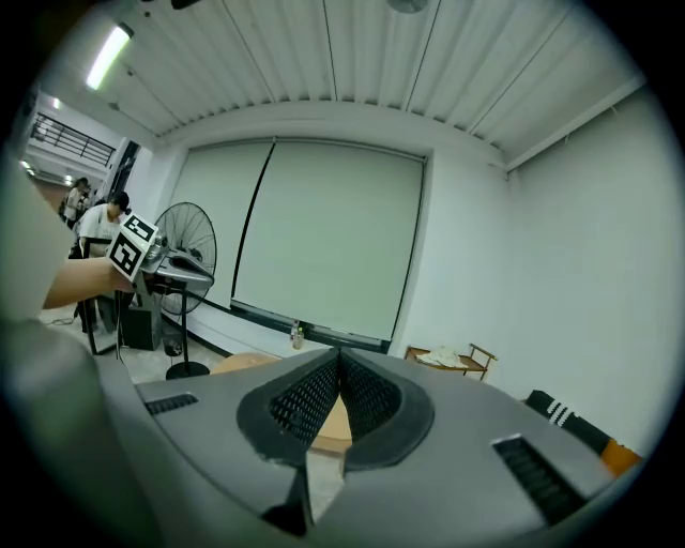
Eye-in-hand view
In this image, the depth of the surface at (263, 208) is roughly 155 cm.
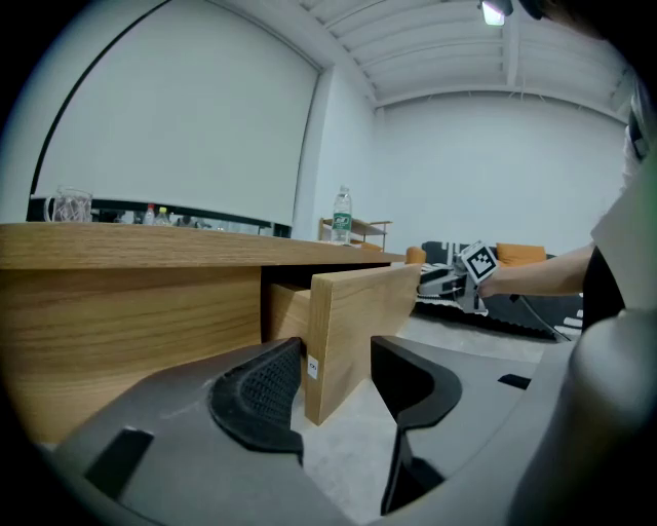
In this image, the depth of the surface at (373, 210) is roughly 190 cm.
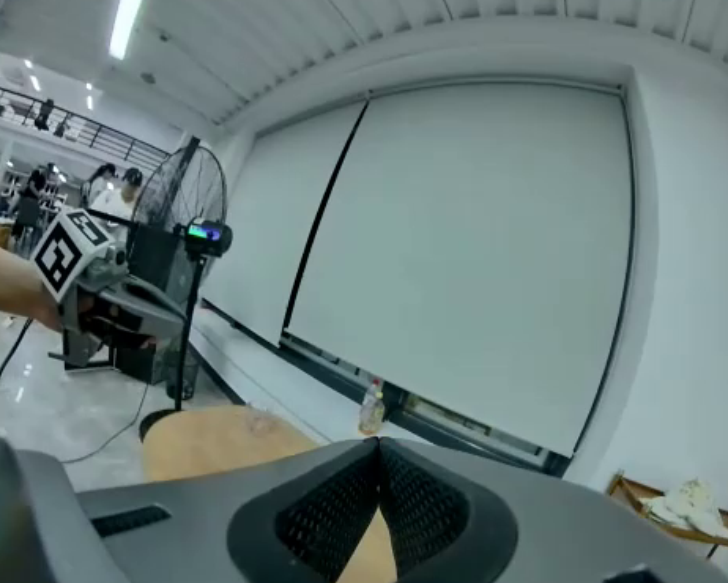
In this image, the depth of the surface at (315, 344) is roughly 141 cm.
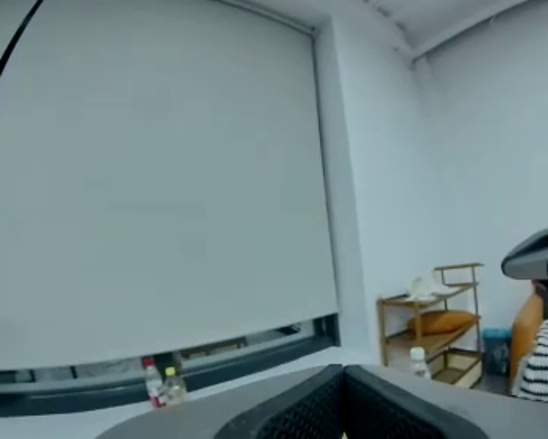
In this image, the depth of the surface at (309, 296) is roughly 117 cm.
